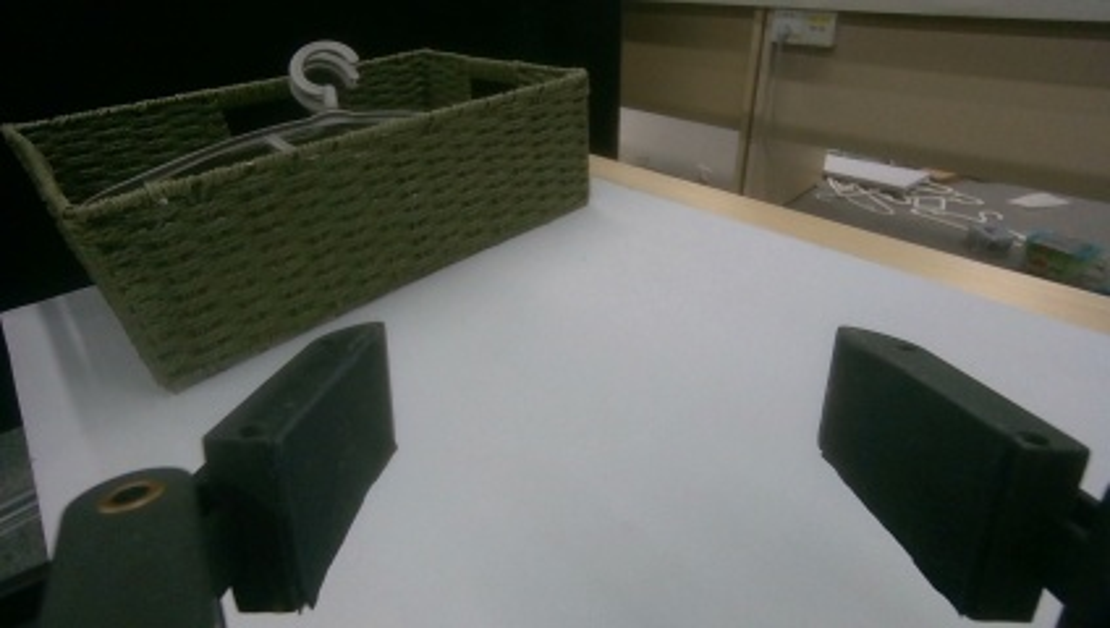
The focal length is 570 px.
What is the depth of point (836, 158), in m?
2.24
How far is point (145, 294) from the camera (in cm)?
31.5
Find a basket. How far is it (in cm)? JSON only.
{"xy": [236, 252], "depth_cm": 34.0}
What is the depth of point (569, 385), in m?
0.33
